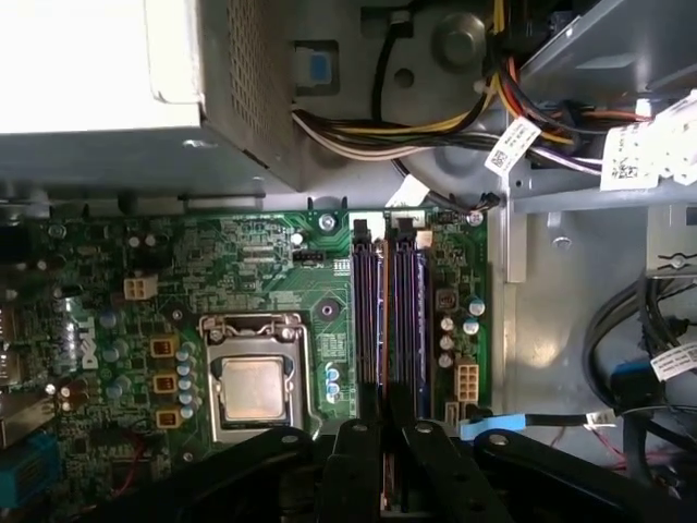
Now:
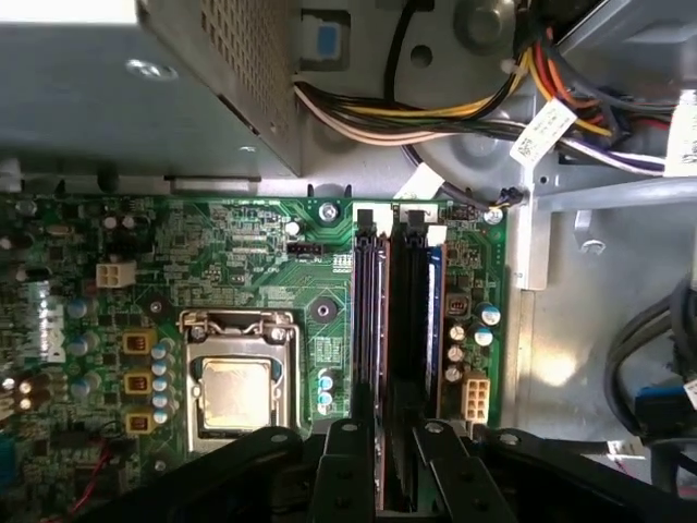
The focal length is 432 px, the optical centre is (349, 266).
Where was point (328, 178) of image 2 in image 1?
[325, 190]
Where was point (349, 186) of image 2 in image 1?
[344, 198]
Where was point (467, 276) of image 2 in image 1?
[454, 273]
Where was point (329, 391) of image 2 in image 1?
[336, 382]
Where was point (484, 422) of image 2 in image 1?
[475, 402]
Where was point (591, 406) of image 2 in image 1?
[573, 384]
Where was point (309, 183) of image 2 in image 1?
[309, 196]
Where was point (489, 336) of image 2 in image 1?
[476, 325]
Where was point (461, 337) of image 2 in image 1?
[451, 327]
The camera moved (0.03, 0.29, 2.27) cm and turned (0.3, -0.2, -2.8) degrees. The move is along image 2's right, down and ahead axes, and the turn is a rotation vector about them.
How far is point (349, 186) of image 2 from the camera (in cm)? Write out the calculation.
Match in image 1: (344, 198)
Lens distortion: small
Without the rotation = (344, 198) rotated by (-0.3, 0.2, 2.8) degrees = (349, 200)
Shift in y = 200 − 186 = 14 px
Pixels from centre = 200 − 266 = -66 px
Depth = (focal length × move down − pixels from centre × move ahead) ÷ shift = (432 × 0.29 − (-66) × 2.27) ÷ 14 = (125.28 − (-149.82)) ÷ 14 = 275.1 ÷ 14 = 19.7 cm
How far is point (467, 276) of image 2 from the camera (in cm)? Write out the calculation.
Match in image 1: (454, 273)
Lens distortion: small
Without the rotation = (454, 273) rotated by (-0.3, 0.2, 2.8) degrees = (455, 280)
Shift in x = 455 − 467 = -12 px
Pixels from centre = 455 − 349 = 106 px
Depth = (focal length × move right − pixels from centre × move ahead) ÷ shift = (432 × 0.03 − 106 × 2.27) ÷ (-12) = (12.96 − 240.62) ÷ (-12) = -227.66 ÷ (-12) = 19.0 cm
